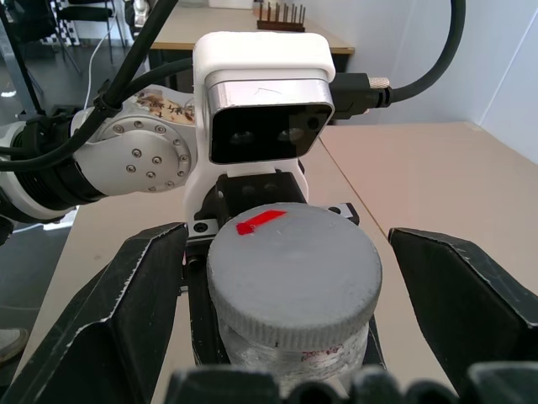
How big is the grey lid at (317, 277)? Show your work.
Actual size ≈ 4.6 cm
Endpoints: (208, 277), (381, 277)
Size in pixels = 381 - 208 = 173 px
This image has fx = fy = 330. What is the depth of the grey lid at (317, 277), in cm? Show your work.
Depth = focal length · actual size / size in pixels = 330 · 4.6 / 173 = 8.8 cm
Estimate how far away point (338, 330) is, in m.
0.076
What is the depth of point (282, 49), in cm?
10.7
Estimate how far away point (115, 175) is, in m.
0.197
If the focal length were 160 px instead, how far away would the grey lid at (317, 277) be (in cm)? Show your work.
Depth = focal length · actual size / size in pixels = 160 · 4.6 / 173 = 4.3 cm
